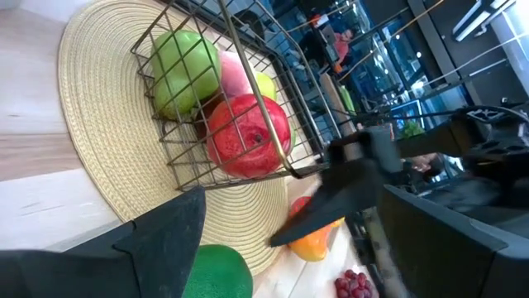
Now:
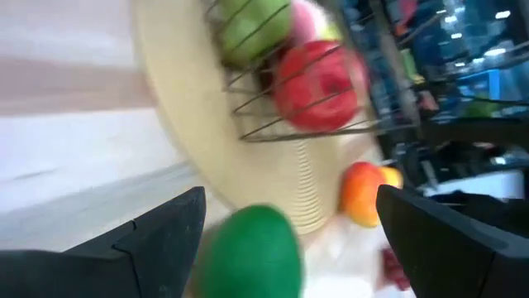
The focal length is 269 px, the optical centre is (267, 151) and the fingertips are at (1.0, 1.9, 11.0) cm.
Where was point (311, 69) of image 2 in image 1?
[239, 121]
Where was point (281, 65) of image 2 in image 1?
[212, 118]
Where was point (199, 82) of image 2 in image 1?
[131, 137]
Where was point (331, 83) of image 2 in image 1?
[255, 134]
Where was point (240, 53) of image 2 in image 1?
[172, 107]
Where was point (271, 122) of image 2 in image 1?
[209, 169]
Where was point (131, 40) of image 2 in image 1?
[57, 101]
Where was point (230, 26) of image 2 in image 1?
[162, 83]
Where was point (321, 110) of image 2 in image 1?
[250, 158]
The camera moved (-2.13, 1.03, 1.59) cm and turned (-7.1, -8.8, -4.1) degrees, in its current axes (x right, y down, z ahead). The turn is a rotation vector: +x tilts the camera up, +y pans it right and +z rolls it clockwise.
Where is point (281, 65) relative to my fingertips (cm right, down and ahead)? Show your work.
Same point in image 1: (212, 118)
Lens distortion: small
Corrected for the turn = (212, 118) rotated by (7.1, 8.8, 4.1) degrees = (257, 82)
Shift in x = 257 − 281 = -24 px
Pixels from centre = 257 − 267 = -10 px
Depth = (focal length × move right − pixels from centre × move ahead) ÷ shift = (269 × (-2.13) − (-10) × 1.59) ÷ (-24) = (-572.97 − (-15.9)) ÷ (-24) = -557.07 ÷ (-24) = 23.2 cm
Right of the camera = (x − centre x) × depth ÷ focal length = (281 − 267) × 23.2 ÷ 269 = 1.2 cm
Down from the camera = (y − centre y) × depth ÷ focal length = (65 − 151) × 23.2 ÷ 269 = -7.4 cm
Offset = (right, down, depth) − fingertips = (1.2, -7.4, 23.2) − (1.0, 1.9, 11.0) = (0.2, -9.3, 12.2) cm
Is that point where the fingertips would close? no
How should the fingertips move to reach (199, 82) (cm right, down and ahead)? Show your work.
Same point in image 1: (131, 137)
Lens distortion: small
Corrected for the turn = (131, 137) rotated by (7.1, 8.8, 4.1) degrees = (180, 97)
Shift in x = 180 − 199 = -19 px
Pixels from centre = 180 − 267 = -87 px
Depth = (focal length × move right − pixels from centre × move ahead) ÷ shift = (269 × (-2.13) − (-87) × 1.59) ÷ (-19) = (-572.97 − (-138.33)) ÷ (-19) = -434.64 ÷ (-19) = 22.9 cm
Right of the camera = (x − centre x) × depth ÷ focal length = (199 − 267) × 22.9 ÷ 269 = -5.8 cm
Down from the camera = (y − centre y) × depth ÷ focal length = (82 − 151) × 22.9 ÷ 269 = -5.9 cm
Offset = (right, down, depth) − fingertips = (-5.8, -5.9, 22.9) − (1.0, 1.9, 11.0) = (-6.8, -7.8, 11.9) cm
Is that point where the fingertips would close? no
